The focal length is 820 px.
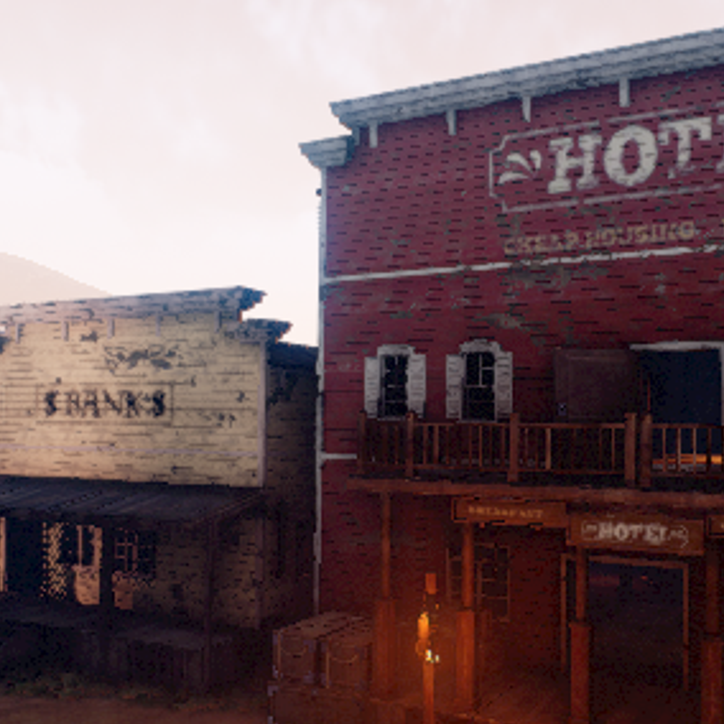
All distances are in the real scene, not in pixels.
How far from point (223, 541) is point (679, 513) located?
35.1ft

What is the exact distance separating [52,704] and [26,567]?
782cm

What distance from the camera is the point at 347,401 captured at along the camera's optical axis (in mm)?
18332

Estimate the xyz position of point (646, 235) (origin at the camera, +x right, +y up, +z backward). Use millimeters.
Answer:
(5413, 2384, -14990)

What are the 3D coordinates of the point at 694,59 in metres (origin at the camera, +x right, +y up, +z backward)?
(6.14, 5.54, -14.57)

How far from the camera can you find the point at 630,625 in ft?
60.9

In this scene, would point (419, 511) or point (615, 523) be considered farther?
point (419, 511)

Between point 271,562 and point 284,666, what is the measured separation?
4.11 metres

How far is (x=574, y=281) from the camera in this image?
15673 mm

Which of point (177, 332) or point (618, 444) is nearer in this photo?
point (618, 444)

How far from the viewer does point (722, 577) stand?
13.8 m

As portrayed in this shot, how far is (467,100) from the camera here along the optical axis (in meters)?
17.0

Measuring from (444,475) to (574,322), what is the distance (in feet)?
13.6

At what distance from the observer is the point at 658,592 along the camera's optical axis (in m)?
22.4

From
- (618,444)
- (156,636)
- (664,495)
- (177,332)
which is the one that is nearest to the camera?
(664,495)

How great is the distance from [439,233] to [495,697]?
30.5 ft

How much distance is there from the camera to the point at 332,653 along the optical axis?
15039 mm

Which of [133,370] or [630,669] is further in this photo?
[133,370]

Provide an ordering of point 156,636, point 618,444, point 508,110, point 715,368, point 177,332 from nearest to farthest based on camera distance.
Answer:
point 618,444
point 508,110
point 156,636
point 177,332
point 715,368

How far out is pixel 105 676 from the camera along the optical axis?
18.8 m

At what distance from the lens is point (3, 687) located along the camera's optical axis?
18.5 meters

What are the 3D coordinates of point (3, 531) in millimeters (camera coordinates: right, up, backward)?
(-9770, -4744, -23834)

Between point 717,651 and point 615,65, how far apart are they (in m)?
10.7
